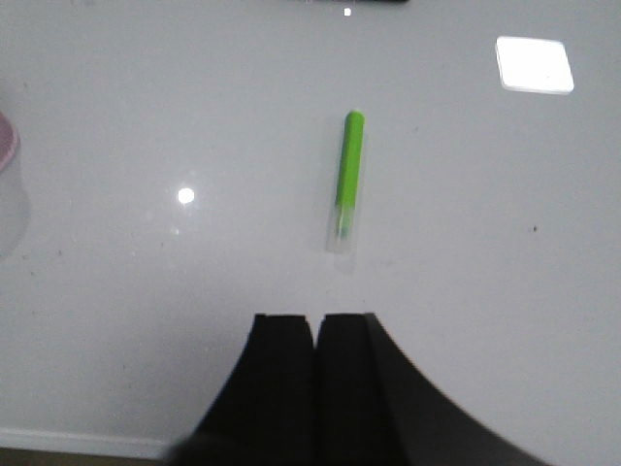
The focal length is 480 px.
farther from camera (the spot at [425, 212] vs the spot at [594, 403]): the spot at [425, 212]
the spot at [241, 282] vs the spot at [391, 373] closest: the spot at [391, 373]
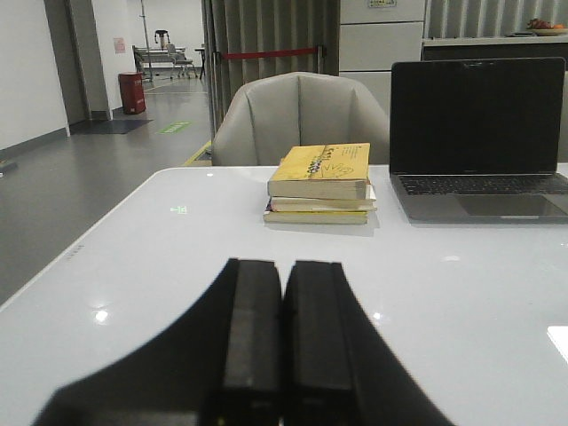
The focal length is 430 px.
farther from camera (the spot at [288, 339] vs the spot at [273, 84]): the spot at [273, 84]
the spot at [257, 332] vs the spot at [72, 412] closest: the spot at [72, 412]
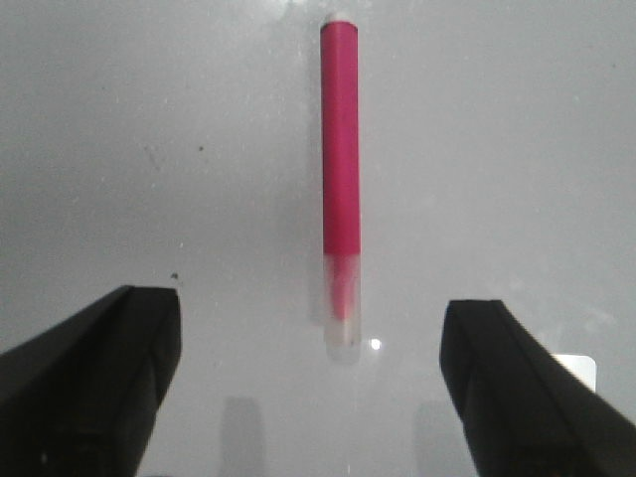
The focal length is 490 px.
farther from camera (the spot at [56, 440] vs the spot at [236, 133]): the spot at [236, 133]
